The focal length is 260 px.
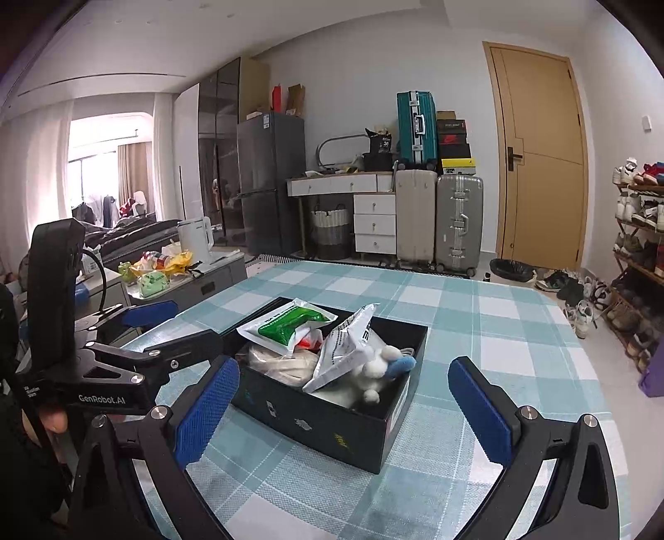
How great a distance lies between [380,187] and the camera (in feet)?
5.967

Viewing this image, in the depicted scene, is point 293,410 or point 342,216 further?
point 342,216

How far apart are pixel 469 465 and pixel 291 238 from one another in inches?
94.57

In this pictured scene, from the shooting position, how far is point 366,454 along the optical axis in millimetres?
151

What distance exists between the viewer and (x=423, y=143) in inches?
61.72

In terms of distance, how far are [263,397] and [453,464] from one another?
165mm

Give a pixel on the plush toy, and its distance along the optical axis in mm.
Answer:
(380, 371), 164 mm

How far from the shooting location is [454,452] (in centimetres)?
16.7

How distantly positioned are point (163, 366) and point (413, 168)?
1915 millimetres

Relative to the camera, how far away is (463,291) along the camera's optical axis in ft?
1.536

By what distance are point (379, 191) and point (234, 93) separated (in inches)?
78.87

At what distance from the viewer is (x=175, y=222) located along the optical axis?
169.5 cm

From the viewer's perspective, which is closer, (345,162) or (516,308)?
(516,308)

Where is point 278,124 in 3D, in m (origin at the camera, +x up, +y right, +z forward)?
(1.517, -0.615, 1.958)

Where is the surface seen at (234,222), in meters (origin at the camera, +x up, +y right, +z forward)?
(0.762, -1.283, 2.708)

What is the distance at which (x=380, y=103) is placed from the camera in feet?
6.097

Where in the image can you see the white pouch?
(346, 351)

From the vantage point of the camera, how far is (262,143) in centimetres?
202.4

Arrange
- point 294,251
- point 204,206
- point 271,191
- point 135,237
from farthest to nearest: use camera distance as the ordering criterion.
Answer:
point 204,206
point 294,251
point 271,191
point 135,237
